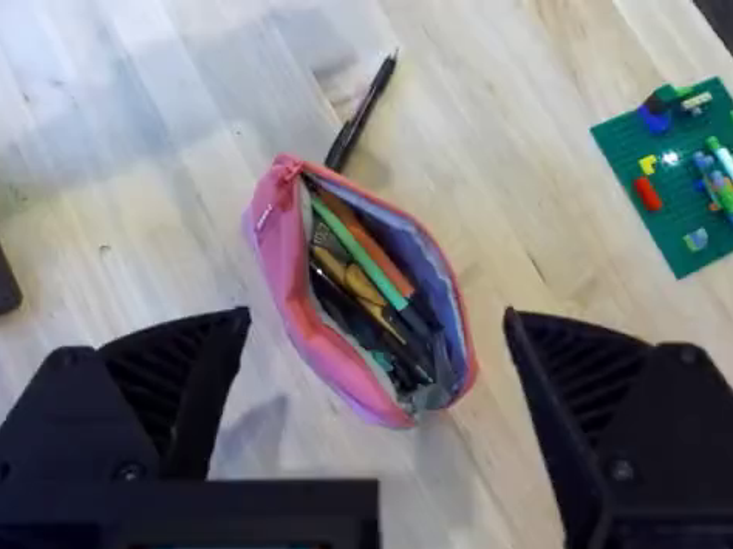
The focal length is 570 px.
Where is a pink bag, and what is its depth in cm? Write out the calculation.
Location: (277, 215)
Endpoints: (286, 155), (431, 409)
Size in pixels = √((431 − 286)² + (409 − 155)²) = 292 px
Physical size ≈ 21.2 cm
Depth = focal length × physical size / size in pixels = 570 × 21.2 / 292 = 41.4 cm
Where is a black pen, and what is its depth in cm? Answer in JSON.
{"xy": [342, 146], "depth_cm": 48.7}
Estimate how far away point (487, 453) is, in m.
0.446
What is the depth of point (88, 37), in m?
0.486
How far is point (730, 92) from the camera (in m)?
0.571
